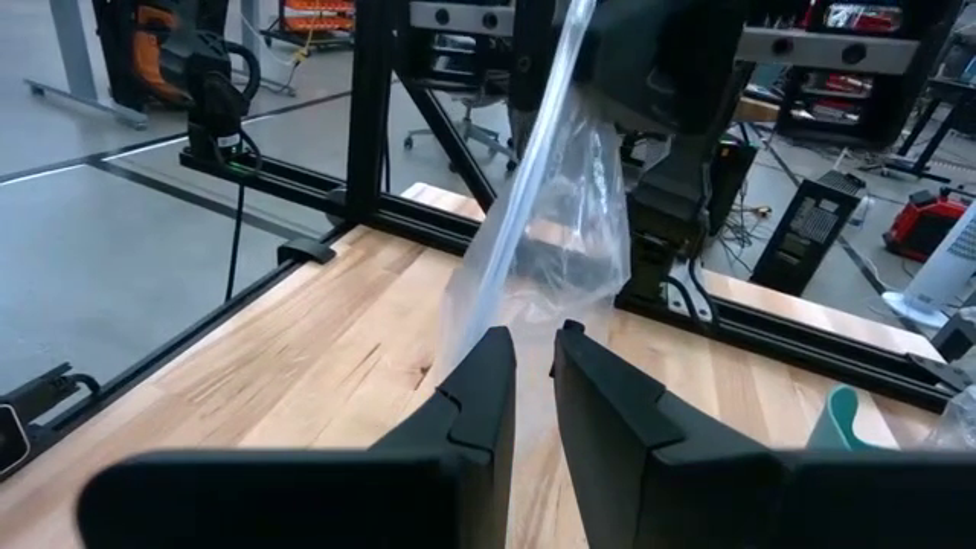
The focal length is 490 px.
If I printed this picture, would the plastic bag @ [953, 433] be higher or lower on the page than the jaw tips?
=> In the picture, the plastic bag @ [953, 433] appears lower than the jaw tips.
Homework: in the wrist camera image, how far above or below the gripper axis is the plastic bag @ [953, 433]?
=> 14.1 centimeters down relative to the gripper axis.
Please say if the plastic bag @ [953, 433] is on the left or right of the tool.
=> Right for the plastic bag @ [953, 433].
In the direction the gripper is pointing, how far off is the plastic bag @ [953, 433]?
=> 14.6 centimeters forward.
